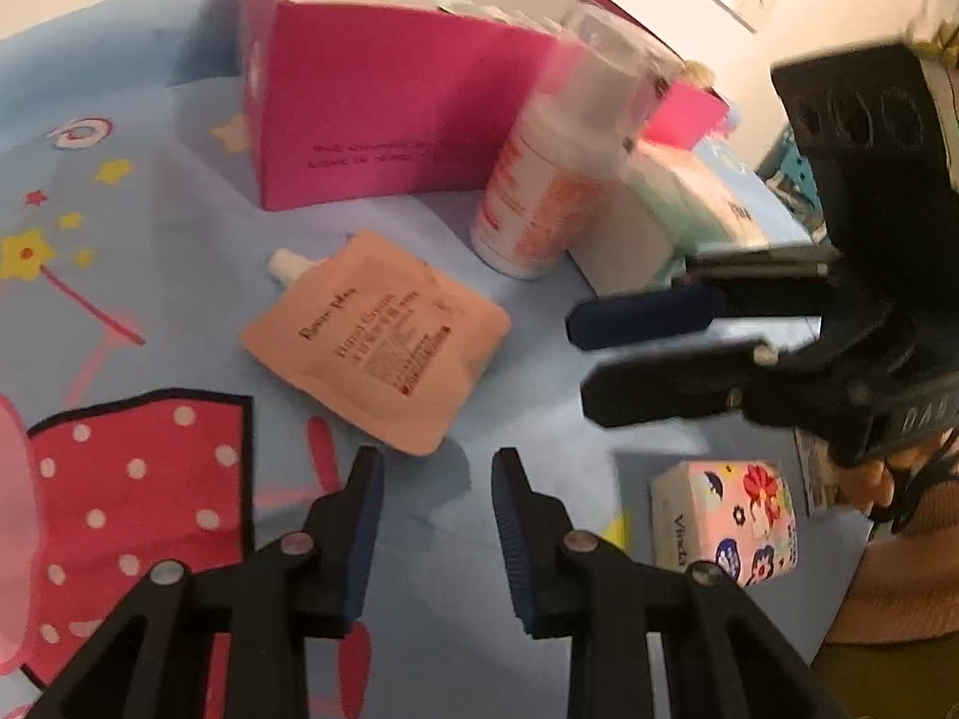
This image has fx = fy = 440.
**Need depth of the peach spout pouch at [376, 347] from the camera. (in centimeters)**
Approximately 13.8 cm.

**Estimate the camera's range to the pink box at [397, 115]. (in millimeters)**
Maybe 149 mm.

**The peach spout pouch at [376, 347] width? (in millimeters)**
The peach spout pouch at [376, 347]: about 73 mm.

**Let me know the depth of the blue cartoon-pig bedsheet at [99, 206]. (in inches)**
About 5.6 in from the camera.

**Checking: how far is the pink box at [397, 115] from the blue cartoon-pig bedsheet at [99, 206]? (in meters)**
Somewhere around 0.138 m.

